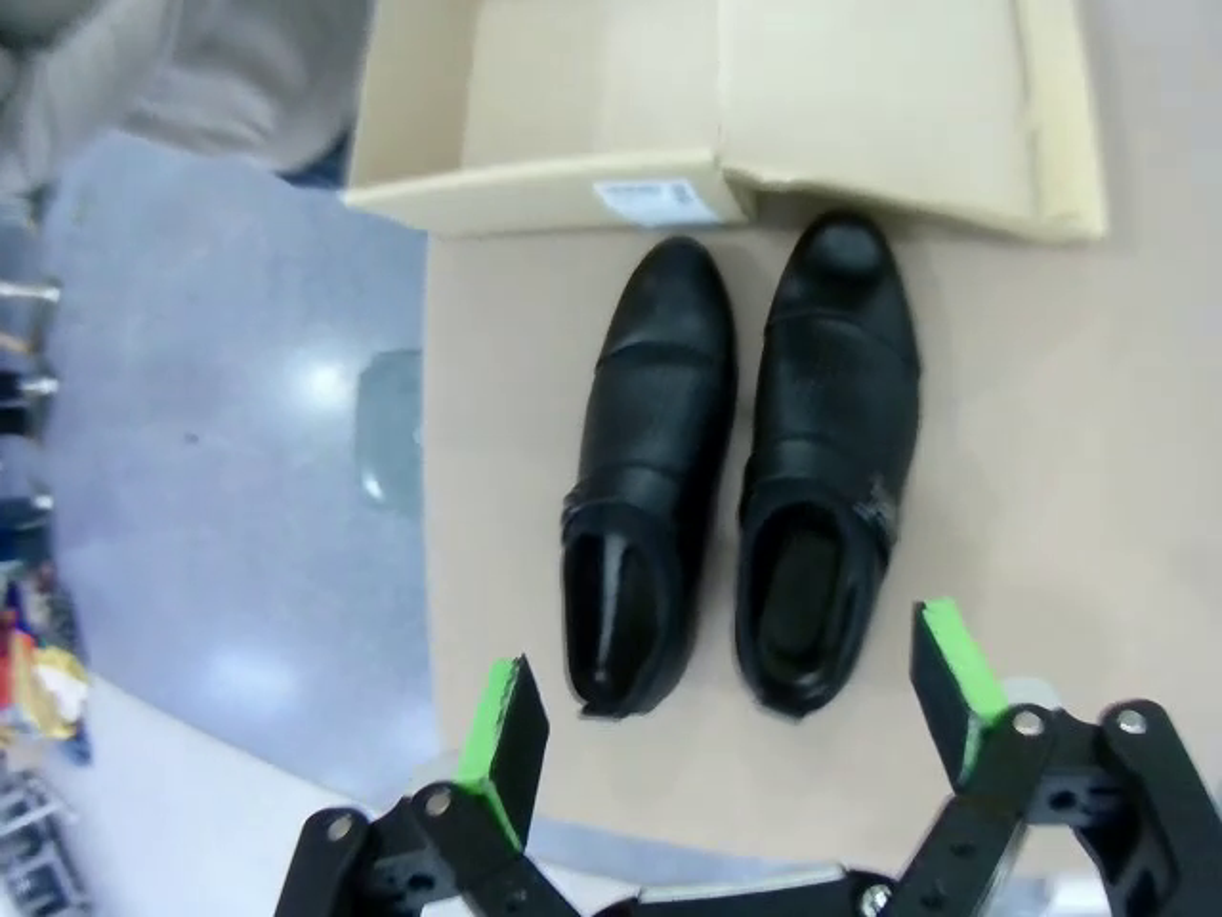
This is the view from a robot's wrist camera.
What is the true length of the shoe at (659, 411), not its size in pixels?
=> 0.267 m.
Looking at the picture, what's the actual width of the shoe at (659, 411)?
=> 0.073 m.
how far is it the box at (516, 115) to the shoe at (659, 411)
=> 0.244 m.
